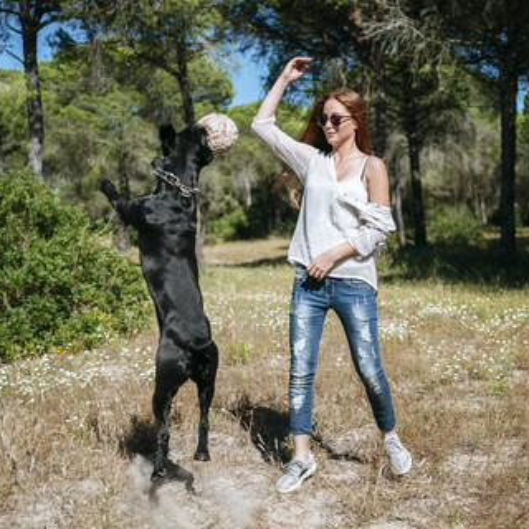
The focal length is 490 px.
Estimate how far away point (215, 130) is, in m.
3.166
